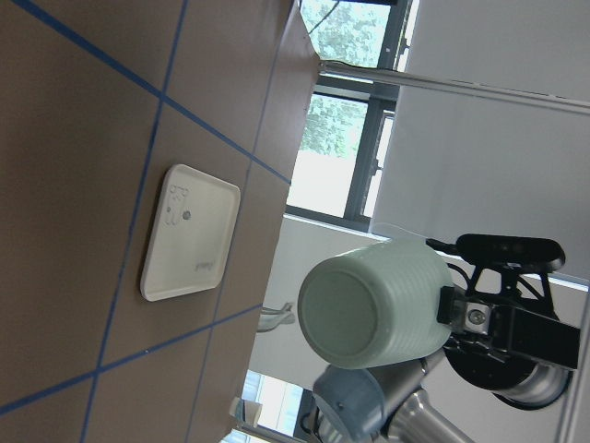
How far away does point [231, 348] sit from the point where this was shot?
Around 118cm
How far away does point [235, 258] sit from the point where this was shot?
Around 104cm
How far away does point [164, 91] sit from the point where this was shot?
Around 61cm
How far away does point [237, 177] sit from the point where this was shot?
Around 93cm
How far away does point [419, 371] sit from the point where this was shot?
Around 48cm
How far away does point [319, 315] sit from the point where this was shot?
Around 37cm
